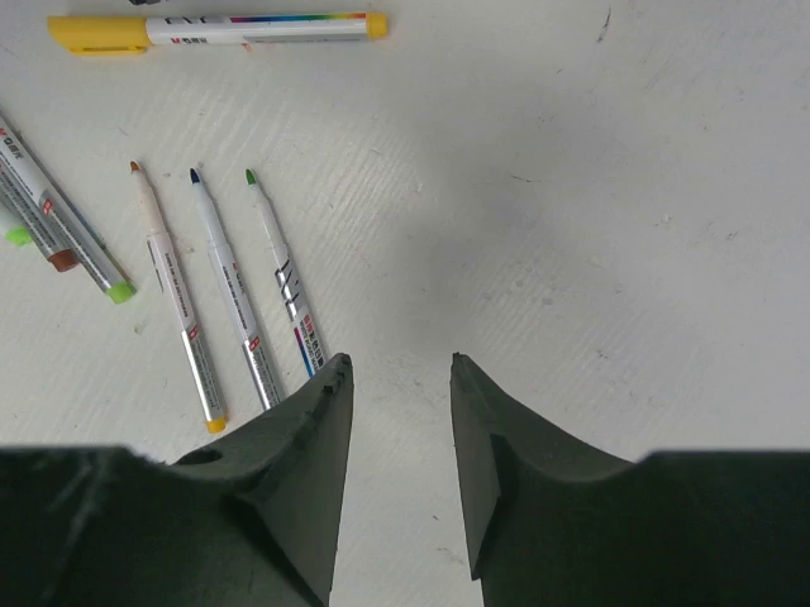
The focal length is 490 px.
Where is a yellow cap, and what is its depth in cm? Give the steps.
Position in the image: (82, 34)
Endpoints: (52, 36), (147, 36)
Size in the image = 147 − 52 = 95 px
True size ≈ 3.9 cm
Distance from the camera = focal length × true size ÷ size in the image = 490 × 3.9 ÷ 95 = 20.1 cm
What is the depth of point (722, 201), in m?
0.215
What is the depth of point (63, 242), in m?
0.228
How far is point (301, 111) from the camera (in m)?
0.215
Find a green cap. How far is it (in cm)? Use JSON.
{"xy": [119, 291], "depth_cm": 23.0}
